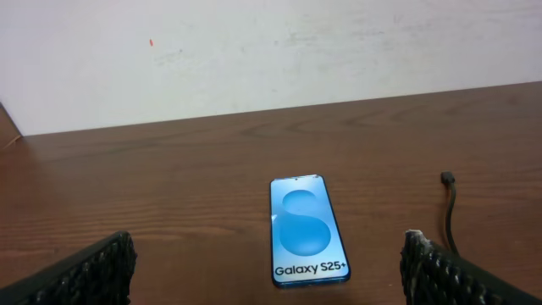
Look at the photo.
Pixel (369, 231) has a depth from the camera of 0.303 meters.
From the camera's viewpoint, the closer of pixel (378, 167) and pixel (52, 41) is pixel (378, 167).
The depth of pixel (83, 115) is 0.601 meters.
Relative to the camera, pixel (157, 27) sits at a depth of 0.520 meters.
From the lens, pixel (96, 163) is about 0.488 meters away.
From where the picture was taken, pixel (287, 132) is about 0.517 meters away.
